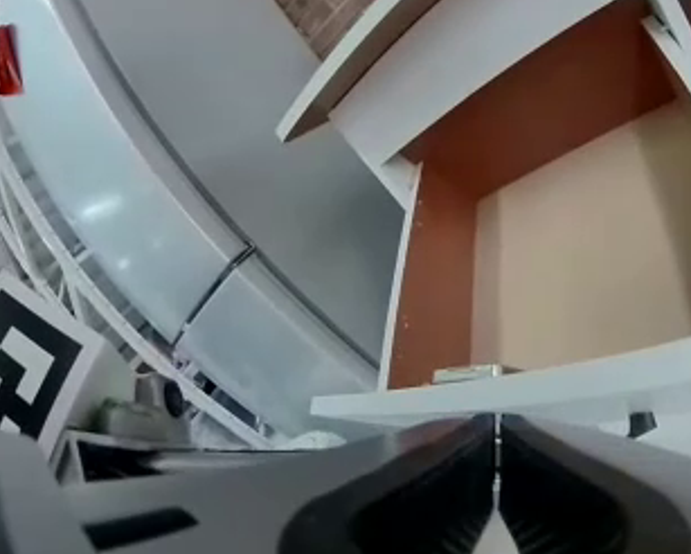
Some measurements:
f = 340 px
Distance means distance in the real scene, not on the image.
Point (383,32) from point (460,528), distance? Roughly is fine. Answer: 30 cm
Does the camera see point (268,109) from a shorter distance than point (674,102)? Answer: No
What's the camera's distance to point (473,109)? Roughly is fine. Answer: 30 cm
